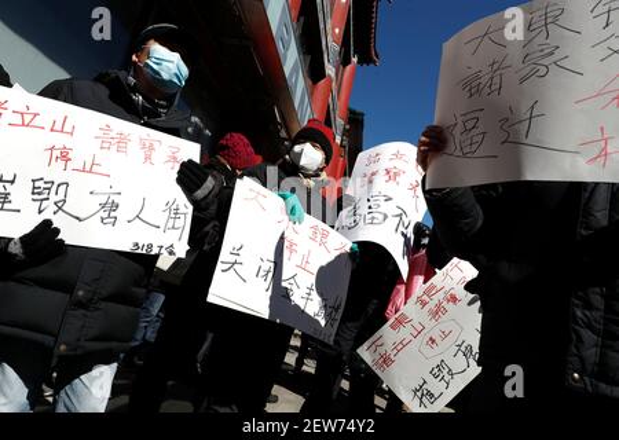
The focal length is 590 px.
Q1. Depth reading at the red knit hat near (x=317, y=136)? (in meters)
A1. Approximately 2.85 metres.

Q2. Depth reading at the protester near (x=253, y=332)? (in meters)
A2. Approximately 2.47 metres.

